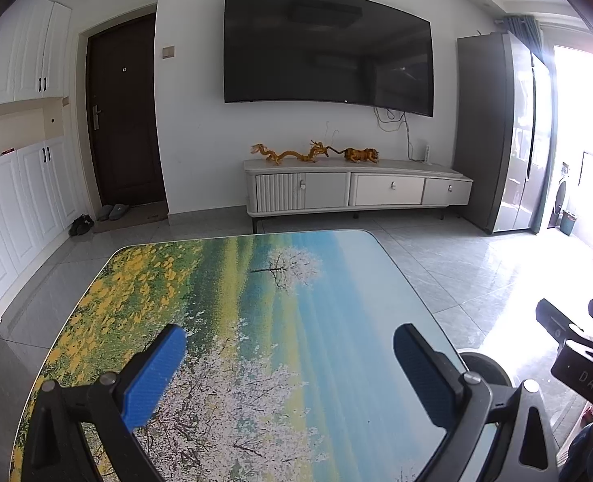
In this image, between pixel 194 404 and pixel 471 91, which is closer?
pixel 194 404

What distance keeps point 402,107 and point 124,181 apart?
2.541 metres

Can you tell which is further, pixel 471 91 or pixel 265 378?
pixel 471 91

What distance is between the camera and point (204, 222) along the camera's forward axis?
1.703 metres

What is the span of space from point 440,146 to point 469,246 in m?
0.964

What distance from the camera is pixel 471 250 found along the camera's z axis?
1404mm

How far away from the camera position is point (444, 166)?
6.339 feet

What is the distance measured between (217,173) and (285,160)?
1.539 ft

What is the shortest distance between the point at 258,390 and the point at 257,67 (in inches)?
63.79

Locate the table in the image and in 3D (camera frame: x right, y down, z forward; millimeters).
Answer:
[252, 303], at (-62, 88, 339)

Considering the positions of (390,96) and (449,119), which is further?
(449,119)

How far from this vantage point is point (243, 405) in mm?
203

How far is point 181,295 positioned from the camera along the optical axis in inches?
13.68

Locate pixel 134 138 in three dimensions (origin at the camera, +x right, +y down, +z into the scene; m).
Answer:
(-1.490, -0.979, 1.811)

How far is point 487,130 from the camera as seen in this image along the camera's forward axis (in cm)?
142.4

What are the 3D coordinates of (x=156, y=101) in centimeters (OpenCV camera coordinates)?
(-91.6, -94.0, 127.6)

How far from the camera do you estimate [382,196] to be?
161.1 centimetres

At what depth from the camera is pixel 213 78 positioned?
4.201 ft
